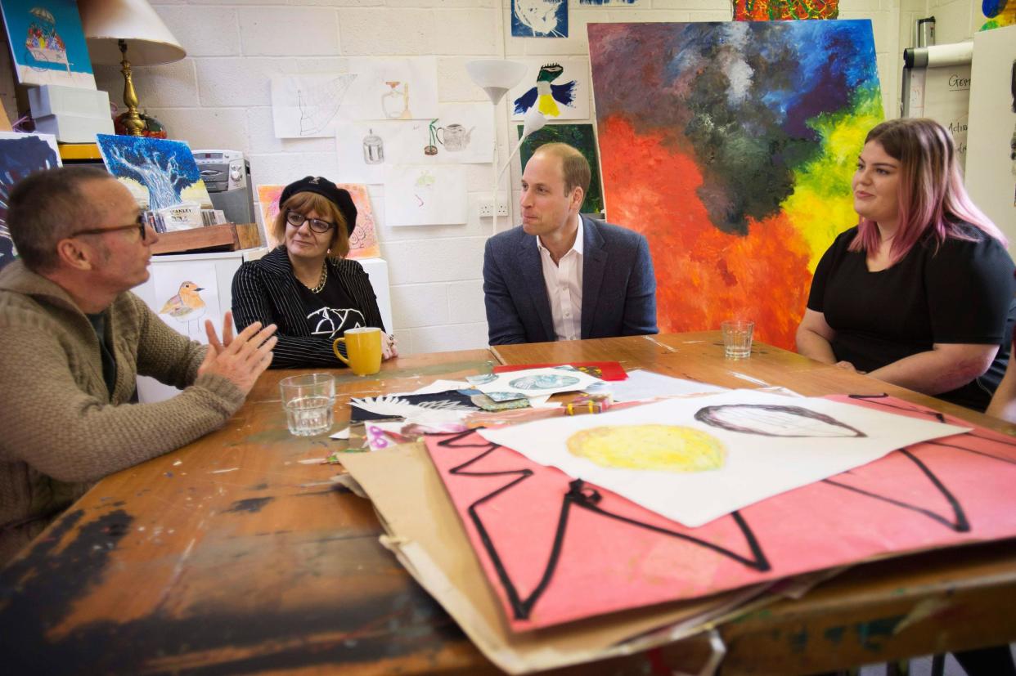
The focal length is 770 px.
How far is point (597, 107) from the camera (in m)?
3.06
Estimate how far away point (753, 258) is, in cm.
311.6
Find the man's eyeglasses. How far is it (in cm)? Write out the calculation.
Position in the image: (114, 230)
Endpoints: (70, 235), (144, 226)
Size in the image = √((144 - 70)² + (235 - 226)²) = 75 px
True size ≈ 14.5 cm
Distance = focal length × true size / size in the image = 770 × 14.5 / 75 = 148.9 cm
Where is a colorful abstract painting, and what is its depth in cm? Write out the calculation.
Position in the image: (733, 158)
Endpoints: (733, 24), (733, 315)
Size in the image = 315 - 24 = 291 px
True size ≈ 118.8 cm
Distance = focal length × true size / size in the image = 770 × 118.8 / 291 = 314.4 cm
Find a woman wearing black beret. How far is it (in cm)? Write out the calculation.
Position in the image: (307, 279)
Endpoints: (306, 366), (310, 176)
Size in the image = √((310 - 306)² + (366 - 176)²) = 190 px
True size ≈ 53.8 cm
Distance = focal length × true size / size in the image = 770 × 53.8 / 190 = 218.0 cm
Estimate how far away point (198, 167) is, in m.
2.75
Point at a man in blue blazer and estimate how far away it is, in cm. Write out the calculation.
Position in the image: (565, 263)
Endpoints: (534, 154), (586, 336)
Size in the image = √((586 - 534)² + (336 - 154)²) = 189 px
True size ≈ 57.3 cm
Distance = focal length × true size / size in the image = 770 × 57.3 / 189 = 233.4 cm
